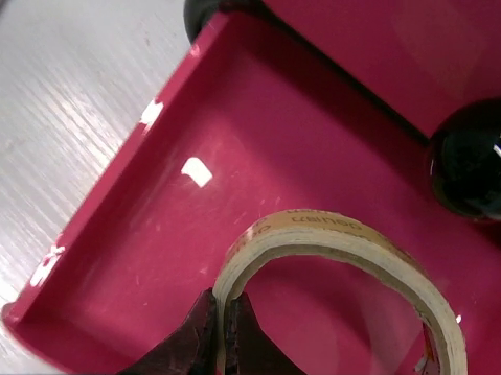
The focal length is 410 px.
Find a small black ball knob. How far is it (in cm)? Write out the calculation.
Position in the image: (497, 151)
Edge pixels: (495, 99), (495, 219)
Apparent span = 219 - 99 = 120 px
Physical span ≈ 2.9 cm
Distance = focal length · physical span / apparent span = 410 · 2.9 / 120 = 9.9 cm
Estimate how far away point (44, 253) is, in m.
0.165
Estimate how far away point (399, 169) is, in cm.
18.1
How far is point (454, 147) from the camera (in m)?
0.101
